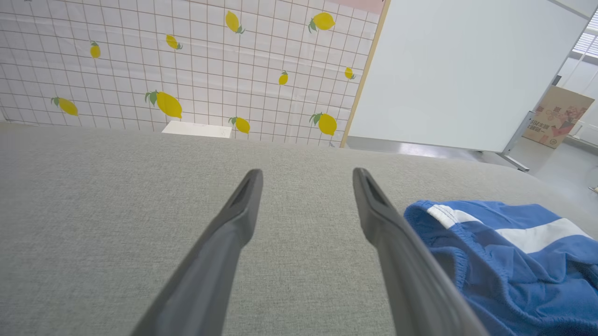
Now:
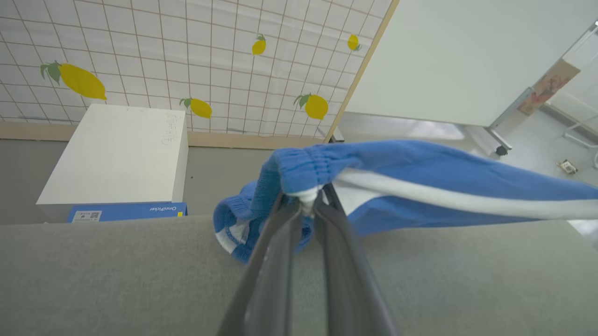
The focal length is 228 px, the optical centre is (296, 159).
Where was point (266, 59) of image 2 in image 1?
[288, 88]
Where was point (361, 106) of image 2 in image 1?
[370, 132]
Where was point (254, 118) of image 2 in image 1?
[280, 134]
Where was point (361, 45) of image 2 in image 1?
[355, 75]
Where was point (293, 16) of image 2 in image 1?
[305, 57]
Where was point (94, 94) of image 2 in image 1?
[174, 114]
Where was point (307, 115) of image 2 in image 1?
[320, 131]
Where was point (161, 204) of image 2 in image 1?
hidden
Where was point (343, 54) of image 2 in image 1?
[343, 82]
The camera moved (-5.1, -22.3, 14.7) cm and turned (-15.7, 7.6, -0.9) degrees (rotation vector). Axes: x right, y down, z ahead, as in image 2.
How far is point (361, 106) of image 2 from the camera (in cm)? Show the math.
Match in image 1: (370, 132)
Lens distortion: small
Without the rotation = (370, 132) rotated by (15.7, -7.6, 0.9) degrees = (343, 68)
Shift in y = 68 − 106 = -38 px
Pixels from centre = 68 − 159 = -91 px
Depth = (focal length × move down − pixels from centre × move ahead) / shift = (228 × (-22.3) − (-91) × 14.7) / (-38) = (-5084.4 − (-1337.7)) / (-38) = -3746.7 / (-38) = 98.6 cm
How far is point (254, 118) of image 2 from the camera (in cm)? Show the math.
Match in image 1: (280, 134)
Lens distortion: small
Without the rotation = (280, 134) rotated by (15.7, -7.6, 0.9) degrees = (248, 65)
Shift in y = 65 − 118 = -53 px
Pixels from centre = 65 − 159 = -94 px
Depth = (focal length × move down − pixels from centre × move ahead) / shift = (228 × (-22.3) − (-94) × 14.7) / (-53) = (-5084.4 − (-1381.8)) / (-53) = -3702.6 / (-53) = 69.9 cm
